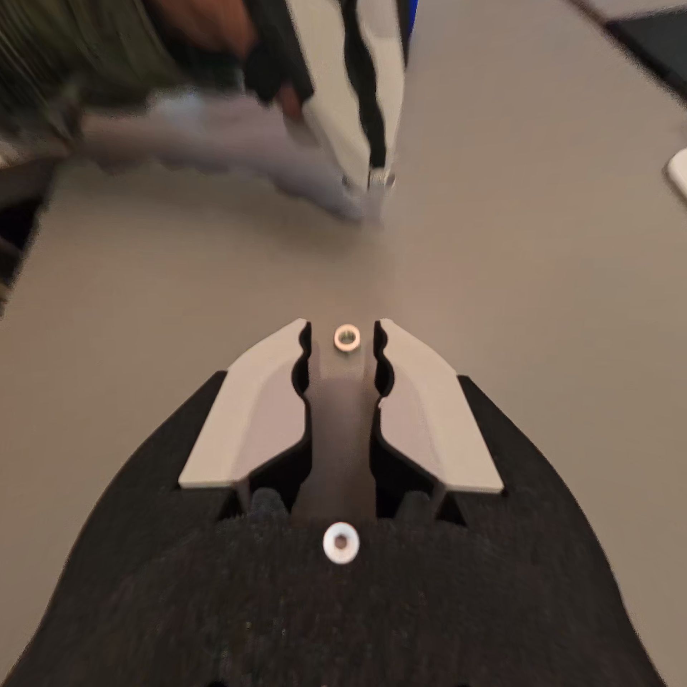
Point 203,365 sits nineteen centimetres from the camera.
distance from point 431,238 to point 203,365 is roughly nineteen centimetres
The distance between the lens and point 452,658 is four centimetres.
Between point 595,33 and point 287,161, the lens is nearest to point 287,161.
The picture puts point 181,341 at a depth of twenty centimetres.
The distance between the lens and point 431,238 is twenty-two centimetres.
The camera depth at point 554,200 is twenty-two centimetres.
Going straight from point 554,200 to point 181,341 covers twenty-nine centimetres.
